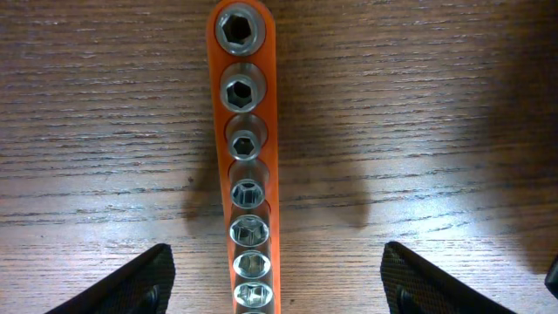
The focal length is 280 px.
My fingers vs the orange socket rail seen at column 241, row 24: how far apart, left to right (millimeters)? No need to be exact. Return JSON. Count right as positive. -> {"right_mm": -7}
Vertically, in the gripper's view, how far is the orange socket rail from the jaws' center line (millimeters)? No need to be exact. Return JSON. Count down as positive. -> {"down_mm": -71}
